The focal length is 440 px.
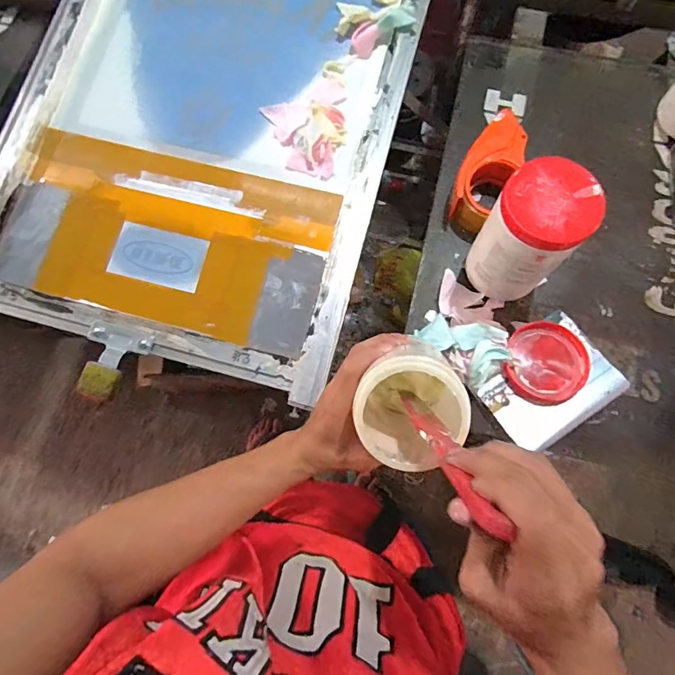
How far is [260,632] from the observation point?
1.078ft

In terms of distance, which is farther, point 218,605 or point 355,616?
point 355,616

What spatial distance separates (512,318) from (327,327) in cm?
24.4

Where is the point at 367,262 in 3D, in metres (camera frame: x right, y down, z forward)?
(0.096, -0.245, 1.381)

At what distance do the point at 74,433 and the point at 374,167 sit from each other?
51.68 inches

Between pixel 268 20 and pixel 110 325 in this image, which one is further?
pixel 268 20

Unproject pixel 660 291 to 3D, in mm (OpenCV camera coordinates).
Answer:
(420, -63, 566)

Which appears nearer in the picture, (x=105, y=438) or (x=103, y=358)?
(x=103, y=358)

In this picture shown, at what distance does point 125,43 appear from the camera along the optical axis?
650 millimetres

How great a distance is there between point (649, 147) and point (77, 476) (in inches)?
64.60

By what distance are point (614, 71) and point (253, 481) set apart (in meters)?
0.788

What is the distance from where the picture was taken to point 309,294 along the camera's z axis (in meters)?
0.579

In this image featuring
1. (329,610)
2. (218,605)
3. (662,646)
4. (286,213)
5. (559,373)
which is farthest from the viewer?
(662,646)

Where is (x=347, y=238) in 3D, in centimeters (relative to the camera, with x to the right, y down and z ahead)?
(1.3, -13.1, 56.3)

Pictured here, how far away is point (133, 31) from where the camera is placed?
25.70 inches

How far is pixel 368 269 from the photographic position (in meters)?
1.392

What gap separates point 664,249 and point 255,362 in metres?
0.559

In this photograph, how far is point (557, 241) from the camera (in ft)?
1.365

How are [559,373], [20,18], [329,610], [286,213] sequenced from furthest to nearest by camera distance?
[20,18] > [286,213] > [559,373] > [329,610]

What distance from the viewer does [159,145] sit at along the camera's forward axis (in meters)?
0.630

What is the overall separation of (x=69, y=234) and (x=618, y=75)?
0.849 m

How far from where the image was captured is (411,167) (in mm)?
1581

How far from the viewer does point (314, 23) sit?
634mm
